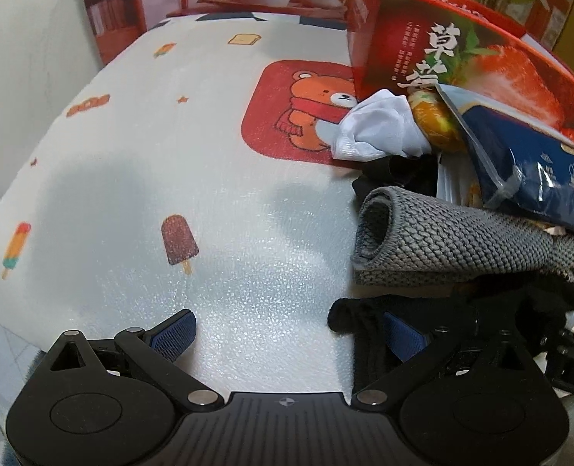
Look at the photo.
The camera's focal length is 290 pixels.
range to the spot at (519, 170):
4.5 inches
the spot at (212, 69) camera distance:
11.0 inches
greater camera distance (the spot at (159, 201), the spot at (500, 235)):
the spot at (159, 201)
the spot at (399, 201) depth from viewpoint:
4.8 inches
